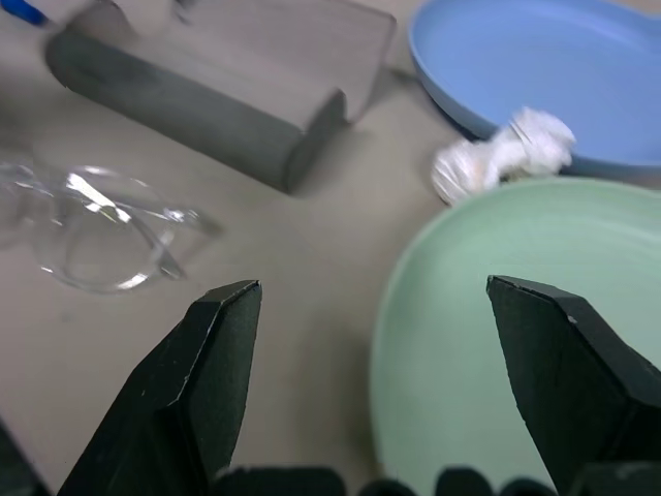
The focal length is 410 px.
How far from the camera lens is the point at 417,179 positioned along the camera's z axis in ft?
0.65

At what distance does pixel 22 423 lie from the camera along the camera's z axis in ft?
0.41

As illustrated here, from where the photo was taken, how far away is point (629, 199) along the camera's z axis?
173 millimetres

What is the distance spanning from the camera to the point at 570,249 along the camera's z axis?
0.18 m

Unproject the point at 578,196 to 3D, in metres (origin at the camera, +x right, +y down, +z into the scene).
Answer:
(0.107, -0.021, 0.173)

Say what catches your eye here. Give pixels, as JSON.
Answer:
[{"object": "glasses", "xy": [97, 222]}]

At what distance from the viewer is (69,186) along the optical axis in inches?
7.00

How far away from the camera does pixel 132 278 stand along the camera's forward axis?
0.16m

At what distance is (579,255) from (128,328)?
0.19m

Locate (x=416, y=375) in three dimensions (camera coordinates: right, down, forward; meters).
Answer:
(0.031, 0.044, 0.140)

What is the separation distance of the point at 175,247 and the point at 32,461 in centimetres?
8.3

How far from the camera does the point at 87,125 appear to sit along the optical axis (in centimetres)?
20.4

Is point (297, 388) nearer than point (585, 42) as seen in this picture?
Yes

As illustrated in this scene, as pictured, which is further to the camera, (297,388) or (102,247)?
(102,247)

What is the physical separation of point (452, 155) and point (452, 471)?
0.15m

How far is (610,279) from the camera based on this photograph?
0.577ft

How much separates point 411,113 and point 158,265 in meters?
0.15

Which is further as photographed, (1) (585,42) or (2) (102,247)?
(1) (585,42)
